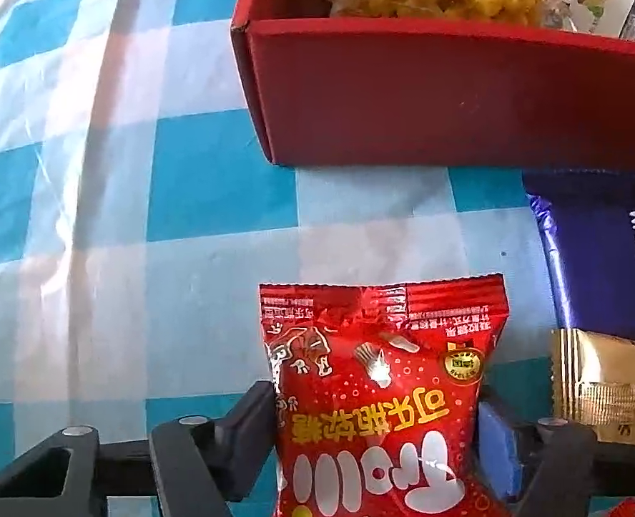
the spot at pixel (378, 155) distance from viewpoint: 0.188 m.
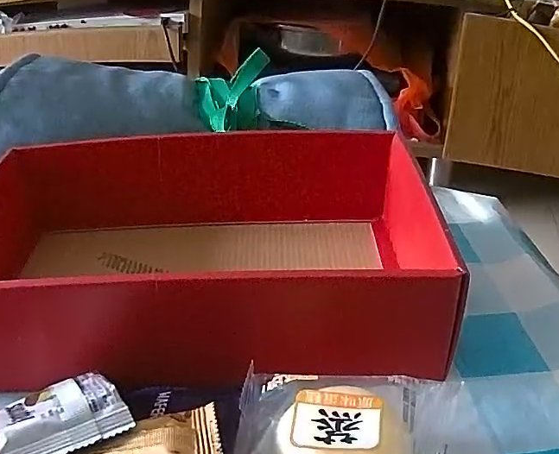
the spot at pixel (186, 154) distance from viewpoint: 0.452 m.
